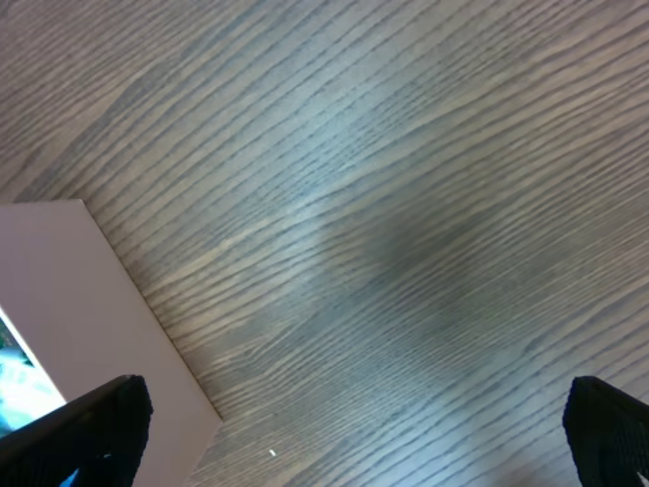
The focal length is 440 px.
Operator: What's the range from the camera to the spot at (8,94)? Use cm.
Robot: roughly 30.2 cm
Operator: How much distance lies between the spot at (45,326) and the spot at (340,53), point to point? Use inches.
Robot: roughly 8.9 in
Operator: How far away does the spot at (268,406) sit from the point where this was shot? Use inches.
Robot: roughly 12.4 in
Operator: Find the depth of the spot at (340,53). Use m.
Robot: roughly 0.275 m
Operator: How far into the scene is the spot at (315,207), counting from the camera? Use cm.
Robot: roughly 29.1 cm
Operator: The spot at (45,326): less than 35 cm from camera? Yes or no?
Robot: yes
